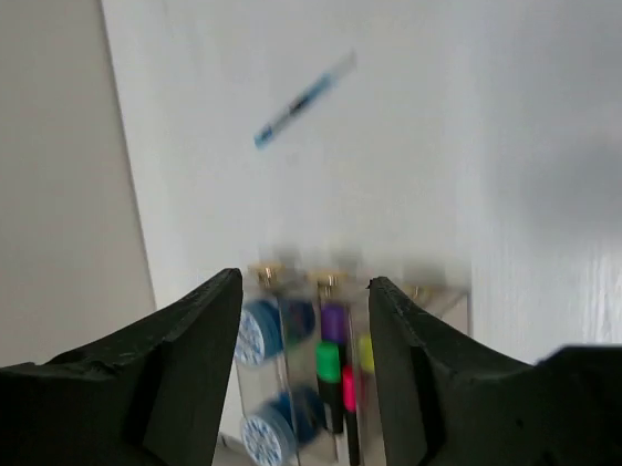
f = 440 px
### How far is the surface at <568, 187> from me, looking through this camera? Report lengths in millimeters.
Around 291 millimeters.

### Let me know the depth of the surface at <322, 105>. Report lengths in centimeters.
Somewhere near 40.7 centimeters.

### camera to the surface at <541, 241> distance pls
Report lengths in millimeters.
The depth is 308 millimeters.

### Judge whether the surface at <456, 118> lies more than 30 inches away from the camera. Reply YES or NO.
NO

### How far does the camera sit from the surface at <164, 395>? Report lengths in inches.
It's roughly 3.1 inches from the lens.

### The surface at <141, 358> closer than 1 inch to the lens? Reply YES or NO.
NO

